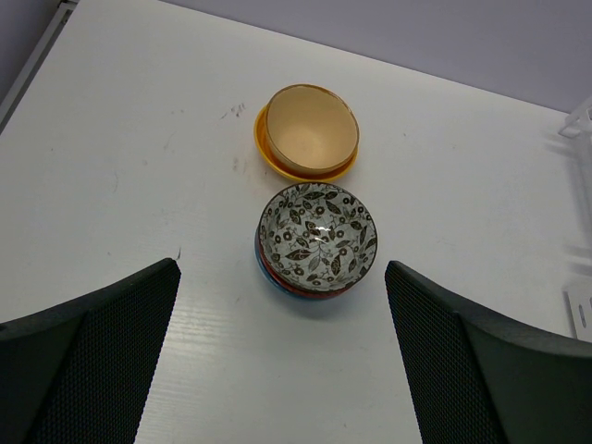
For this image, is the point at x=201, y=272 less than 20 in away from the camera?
yes
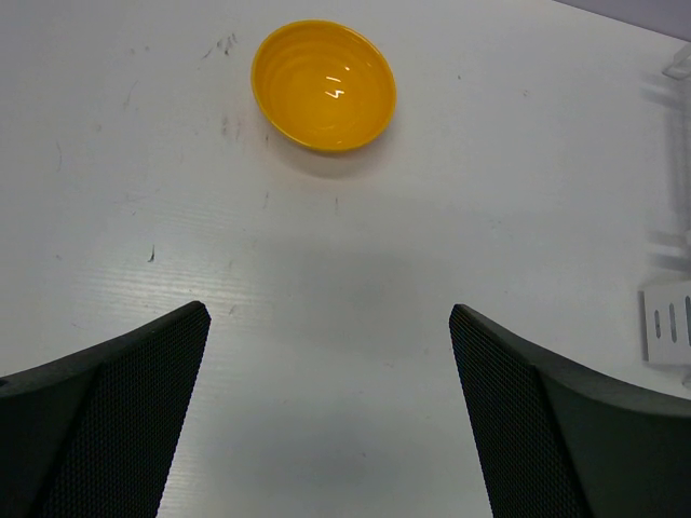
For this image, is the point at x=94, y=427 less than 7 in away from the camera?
yes
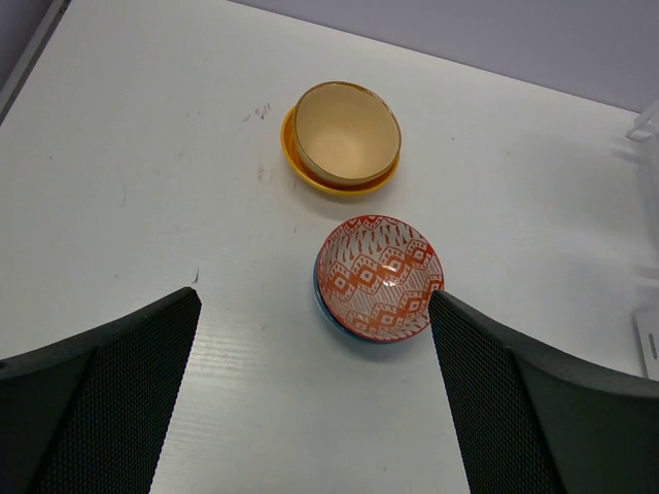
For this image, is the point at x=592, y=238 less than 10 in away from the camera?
no
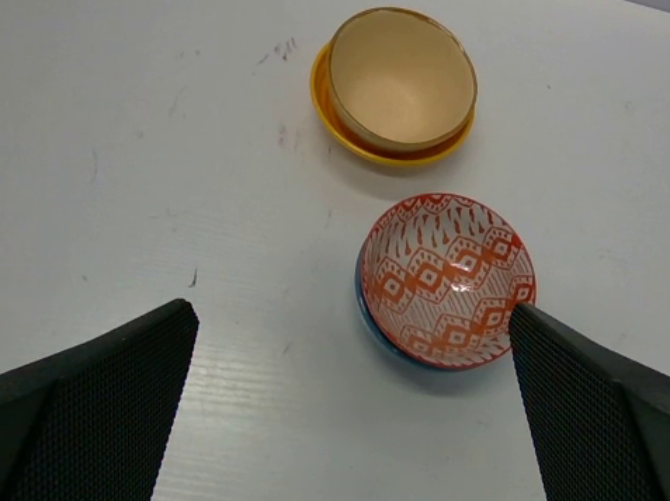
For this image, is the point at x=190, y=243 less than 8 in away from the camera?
no
